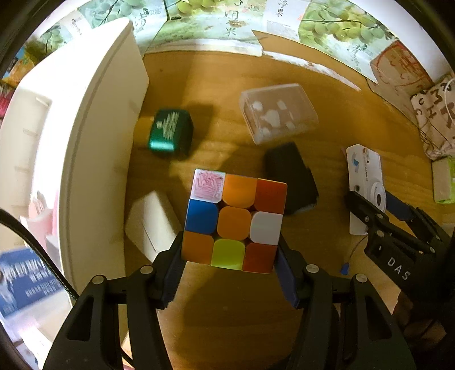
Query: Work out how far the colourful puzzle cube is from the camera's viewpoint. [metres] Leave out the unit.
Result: 0.090
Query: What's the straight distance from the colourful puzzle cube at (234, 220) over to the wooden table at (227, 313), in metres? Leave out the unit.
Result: 0.113
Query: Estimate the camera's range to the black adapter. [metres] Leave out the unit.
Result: 0.127
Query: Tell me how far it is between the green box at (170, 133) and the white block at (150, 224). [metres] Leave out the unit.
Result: 0.066
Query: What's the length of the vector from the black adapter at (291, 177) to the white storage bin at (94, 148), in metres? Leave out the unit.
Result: 0.141
